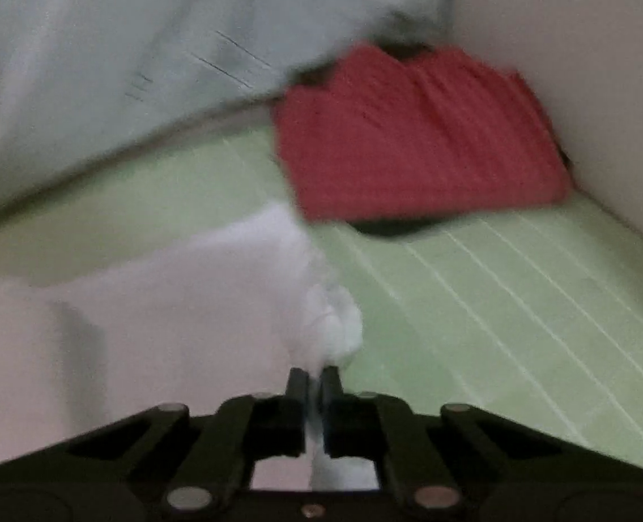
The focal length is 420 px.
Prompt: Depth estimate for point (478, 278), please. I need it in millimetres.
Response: Approx. 307 millimetres.

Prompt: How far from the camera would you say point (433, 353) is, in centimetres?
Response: Approx. 26.0 centimetres.

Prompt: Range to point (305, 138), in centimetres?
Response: Approx. 39.8 centimetres.

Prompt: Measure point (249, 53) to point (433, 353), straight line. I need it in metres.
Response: Approx. 0.379 metres.

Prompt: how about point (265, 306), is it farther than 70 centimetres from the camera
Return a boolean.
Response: False

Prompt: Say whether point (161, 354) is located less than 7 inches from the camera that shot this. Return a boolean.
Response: False

